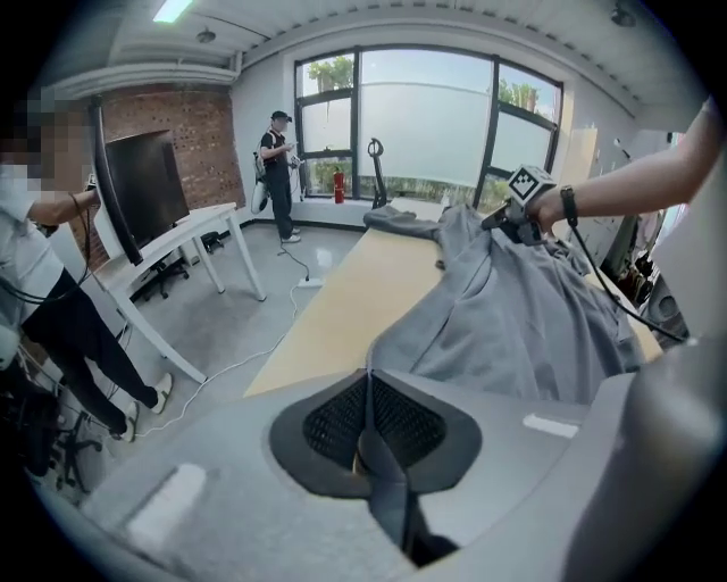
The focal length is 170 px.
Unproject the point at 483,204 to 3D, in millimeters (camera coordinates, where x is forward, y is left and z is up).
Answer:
(1874, -1565, 1104)

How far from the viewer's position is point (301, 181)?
232.2 cm

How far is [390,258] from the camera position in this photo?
313 mm

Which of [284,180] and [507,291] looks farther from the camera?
[284,180]

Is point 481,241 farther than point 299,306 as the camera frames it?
No

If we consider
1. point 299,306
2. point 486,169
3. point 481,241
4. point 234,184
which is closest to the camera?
point 481,241

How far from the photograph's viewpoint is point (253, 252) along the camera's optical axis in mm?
1850

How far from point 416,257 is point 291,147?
204.8 cm

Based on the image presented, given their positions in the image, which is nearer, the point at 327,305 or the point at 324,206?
the point at 327,305

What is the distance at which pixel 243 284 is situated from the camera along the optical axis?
4.503 ft

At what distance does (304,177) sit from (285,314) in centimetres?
228.9

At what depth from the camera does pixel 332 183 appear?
234.2cm

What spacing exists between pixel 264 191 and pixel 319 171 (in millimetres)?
980

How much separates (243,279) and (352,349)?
1720 mm

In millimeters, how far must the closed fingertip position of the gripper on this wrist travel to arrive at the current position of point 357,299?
125

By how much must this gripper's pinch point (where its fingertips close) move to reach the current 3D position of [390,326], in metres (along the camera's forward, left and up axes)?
(0.080, -0.020, 0.008)

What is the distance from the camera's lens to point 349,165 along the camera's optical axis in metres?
2.10

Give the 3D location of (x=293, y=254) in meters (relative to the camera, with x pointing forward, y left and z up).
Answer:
(1.828, 0.811, 0.374)

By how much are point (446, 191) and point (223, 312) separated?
2768 millimetres

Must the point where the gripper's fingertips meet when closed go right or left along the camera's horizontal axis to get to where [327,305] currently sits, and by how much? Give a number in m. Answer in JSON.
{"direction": "left", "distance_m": 0.057}

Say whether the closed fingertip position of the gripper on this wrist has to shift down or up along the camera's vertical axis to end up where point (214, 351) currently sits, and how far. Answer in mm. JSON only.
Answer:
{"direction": "down", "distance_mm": 362}

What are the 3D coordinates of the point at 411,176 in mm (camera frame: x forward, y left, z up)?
(1981, -610, 1455)

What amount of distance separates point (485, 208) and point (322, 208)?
226.5 centimetres

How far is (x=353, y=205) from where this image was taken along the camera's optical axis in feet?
7.00

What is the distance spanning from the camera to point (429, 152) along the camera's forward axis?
5.651ft

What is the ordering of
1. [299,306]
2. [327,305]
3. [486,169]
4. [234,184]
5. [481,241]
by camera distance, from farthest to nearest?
[234,184] → [486,169] → [299,306] → [481,241] → [327,305]

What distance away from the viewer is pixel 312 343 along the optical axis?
0.17m
